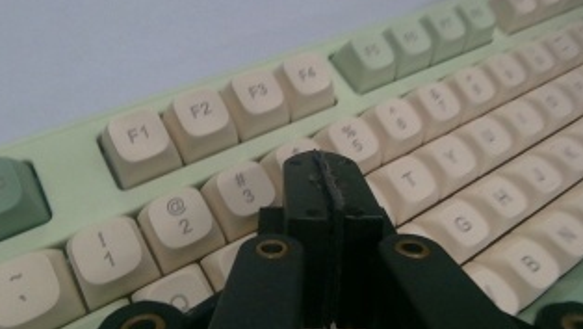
camera distance: the point at [56, 175] less than the keyboard at [478, 134]? Return a boolean. Answer: true
In terms of depth, which comes first from the camera: the point at [281, 84] or the point at [49, 223]? Tell me briefly. Answer: The point at [49, 223] is closest.
depth check: the point at [173, 88] vs the point at [153, 266], which is farther
Tell me briefly. Answer: The point at [173, 88] is deeper.
What distance is the point at [75, 168] from the camera at? Use inches. Tell me briefly. Answer: 4.2 inches from the camera.
What is the depth value of the point at [99, 240]? Use inches. Tell me briefly. Answer: The camera is 3.6 inches from the point at [99, 240].
Find the real distance, not the image one, between the keyboard at [478, 134] and the point at [173, 88]. Use inches. Tell me briefly. Answer: ~4.7 inches
If you measured straight from the point at [153, 266] to the point at [99, 240] with a ruler, what would you get? Use inches. Tell me briefly. Answer: Around 0.5 inches.
